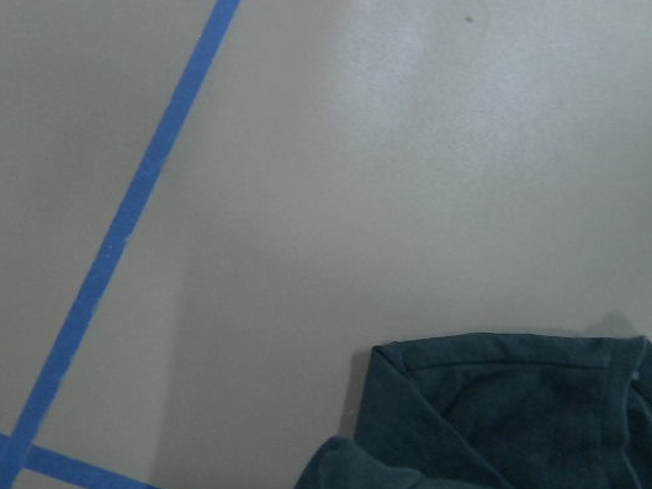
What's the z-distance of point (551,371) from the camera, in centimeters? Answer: 30.9 centimeters
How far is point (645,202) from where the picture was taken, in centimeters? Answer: 34.1 centimeters
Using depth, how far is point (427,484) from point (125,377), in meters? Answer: 0.138 meters
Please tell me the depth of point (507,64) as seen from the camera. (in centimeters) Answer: 32.3 centimeters
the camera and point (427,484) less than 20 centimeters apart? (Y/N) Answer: N
